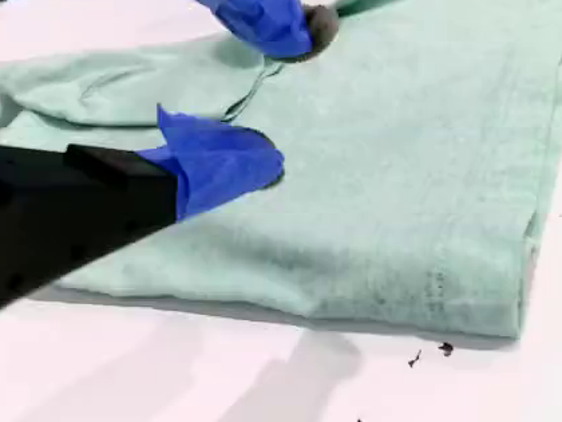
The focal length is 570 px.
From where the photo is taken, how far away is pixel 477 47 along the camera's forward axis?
0.230 metres

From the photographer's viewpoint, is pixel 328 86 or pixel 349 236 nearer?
pixel 349 236

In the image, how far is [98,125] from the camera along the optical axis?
0.307 meters

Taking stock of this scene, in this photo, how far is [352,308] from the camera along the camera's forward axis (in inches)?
5.39

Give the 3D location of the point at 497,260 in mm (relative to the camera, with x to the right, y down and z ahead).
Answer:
(48, 12, 125)

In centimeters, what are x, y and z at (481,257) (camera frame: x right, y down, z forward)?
(4.5, 1.2, 12.7)

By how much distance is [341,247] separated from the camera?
0.147 meters

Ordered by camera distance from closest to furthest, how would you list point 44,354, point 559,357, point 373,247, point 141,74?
point 559,357, point 373,247, point 44,354, point 141,74

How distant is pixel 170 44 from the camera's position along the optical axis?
1.178 ft

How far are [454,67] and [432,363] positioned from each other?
0.144m

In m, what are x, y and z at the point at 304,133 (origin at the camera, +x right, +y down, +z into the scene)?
(0.009, -0.033, 0.221)

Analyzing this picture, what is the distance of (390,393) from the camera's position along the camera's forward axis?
122mm

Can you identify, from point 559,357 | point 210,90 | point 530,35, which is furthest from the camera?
point 210,90

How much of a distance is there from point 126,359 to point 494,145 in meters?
0.122

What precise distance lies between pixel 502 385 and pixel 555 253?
0.132ft

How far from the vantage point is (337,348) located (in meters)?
0.135

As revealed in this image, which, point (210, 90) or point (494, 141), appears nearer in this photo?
point (494, 141)

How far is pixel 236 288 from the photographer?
15.6 cm

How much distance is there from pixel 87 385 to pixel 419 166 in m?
0.110

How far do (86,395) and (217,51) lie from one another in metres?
0.227

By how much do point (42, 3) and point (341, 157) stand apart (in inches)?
25.12

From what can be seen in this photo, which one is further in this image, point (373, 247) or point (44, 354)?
point (44, 354)

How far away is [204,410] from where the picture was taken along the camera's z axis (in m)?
0.134
